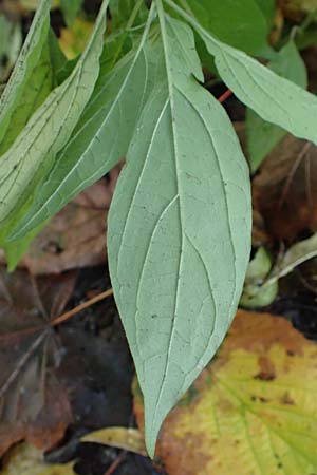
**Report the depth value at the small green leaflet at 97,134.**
15.2 inches, roughly.

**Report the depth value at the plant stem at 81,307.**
20.9 inches, roughly.

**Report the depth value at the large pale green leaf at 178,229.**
14.9 inches, roughly.

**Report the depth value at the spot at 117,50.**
15.9 inches, roughly.

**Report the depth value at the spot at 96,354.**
20.6 inches, roughly.

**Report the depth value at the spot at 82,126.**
15.3 inches, roughly.

